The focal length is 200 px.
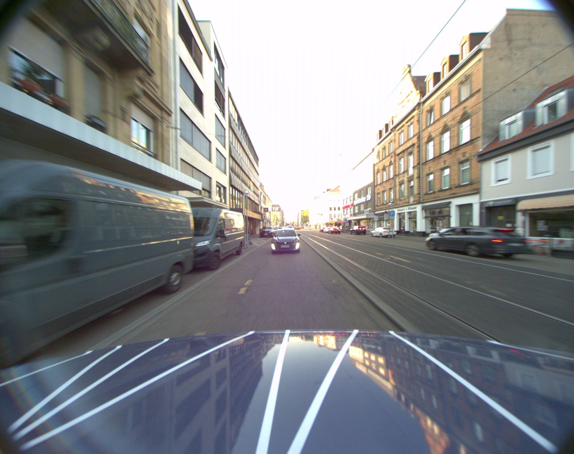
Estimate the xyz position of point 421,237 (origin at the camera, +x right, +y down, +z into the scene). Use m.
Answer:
(16.29, 1.00, 24.64)

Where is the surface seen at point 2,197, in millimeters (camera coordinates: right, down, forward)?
(-2793, -307, 1974)

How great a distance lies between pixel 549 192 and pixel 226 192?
82.3 ft

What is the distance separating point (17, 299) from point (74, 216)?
40.5 inches

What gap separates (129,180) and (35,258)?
7484 mm

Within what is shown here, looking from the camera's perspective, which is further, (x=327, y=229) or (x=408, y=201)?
(x=327, y=229)

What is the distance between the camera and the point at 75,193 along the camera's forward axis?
2.61 m

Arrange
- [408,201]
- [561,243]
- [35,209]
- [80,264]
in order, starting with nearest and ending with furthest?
[35,209] < [80,264] < [561,243] < [408,201]

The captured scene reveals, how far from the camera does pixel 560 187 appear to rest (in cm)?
1218

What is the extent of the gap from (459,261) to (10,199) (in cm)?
1221

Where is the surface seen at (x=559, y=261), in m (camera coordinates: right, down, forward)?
(12.19, 1.43, 9.04)

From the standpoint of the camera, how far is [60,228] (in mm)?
2535

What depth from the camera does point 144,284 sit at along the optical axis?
3799 mm

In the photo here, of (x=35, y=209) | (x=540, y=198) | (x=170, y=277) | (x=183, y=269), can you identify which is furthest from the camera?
(x=540, y=198)

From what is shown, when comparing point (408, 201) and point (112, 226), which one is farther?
point (408, 201)

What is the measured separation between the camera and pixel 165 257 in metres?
4.48

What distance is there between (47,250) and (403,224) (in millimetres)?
34462

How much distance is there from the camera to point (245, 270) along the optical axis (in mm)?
7975

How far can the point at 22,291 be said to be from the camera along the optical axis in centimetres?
201

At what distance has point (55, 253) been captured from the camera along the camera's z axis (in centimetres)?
232

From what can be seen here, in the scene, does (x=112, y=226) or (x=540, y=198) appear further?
(x=540, y=198)

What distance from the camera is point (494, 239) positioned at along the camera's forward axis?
28.2 feet

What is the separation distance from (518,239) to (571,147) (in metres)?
9.51
